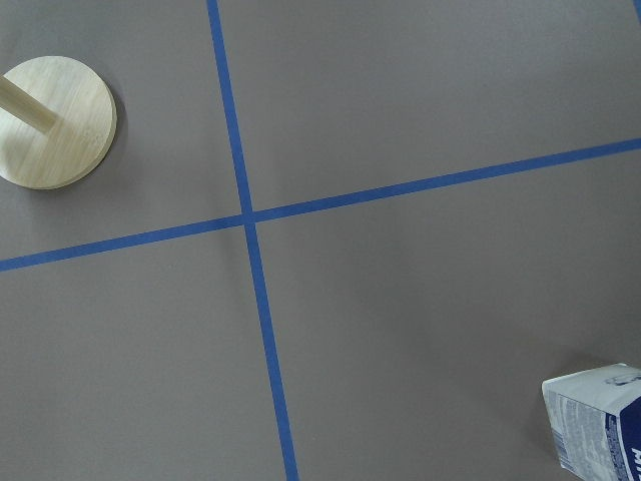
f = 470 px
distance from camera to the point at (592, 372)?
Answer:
383 millimetres
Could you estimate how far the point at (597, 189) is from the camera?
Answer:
414 millimetres
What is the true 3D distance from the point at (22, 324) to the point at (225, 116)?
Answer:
258 millimetres
